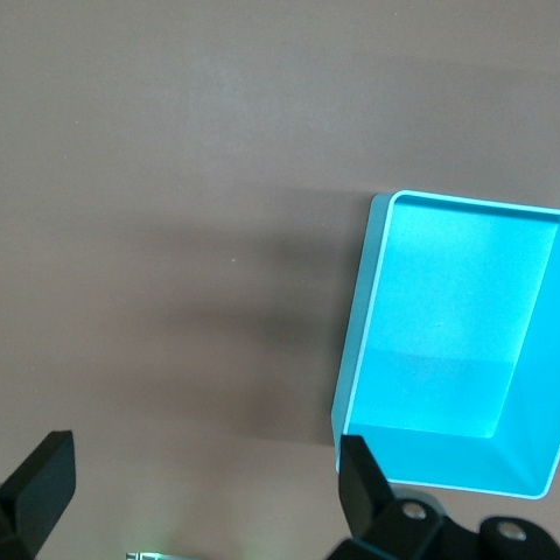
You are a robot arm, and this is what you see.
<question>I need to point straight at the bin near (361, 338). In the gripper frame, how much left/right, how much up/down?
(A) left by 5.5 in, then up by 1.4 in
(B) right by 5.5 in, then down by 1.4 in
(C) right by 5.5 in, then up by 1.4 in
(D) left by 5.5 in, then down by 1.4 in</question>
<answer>B</answer>
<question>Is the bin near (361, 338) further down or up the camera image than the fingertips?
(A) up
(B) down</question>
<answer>A</answer>
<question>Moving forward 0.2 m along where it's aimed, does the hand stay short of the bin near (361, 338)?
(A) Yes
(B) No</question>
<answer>A</answer>
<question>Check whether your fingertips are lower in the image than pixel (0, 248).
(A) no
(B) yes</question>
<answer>B</answer>
